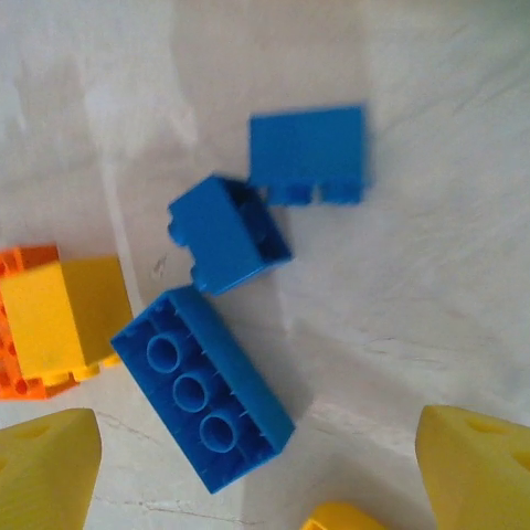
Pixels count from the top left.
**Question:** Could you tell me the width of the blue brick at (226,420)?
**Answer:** Roughly 3.6cm.

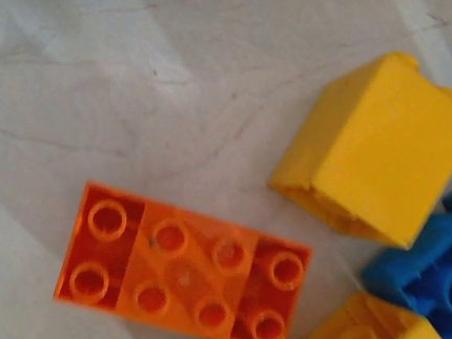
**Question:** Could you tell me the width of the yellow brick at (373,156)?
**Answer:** Roughly 4.2cm.

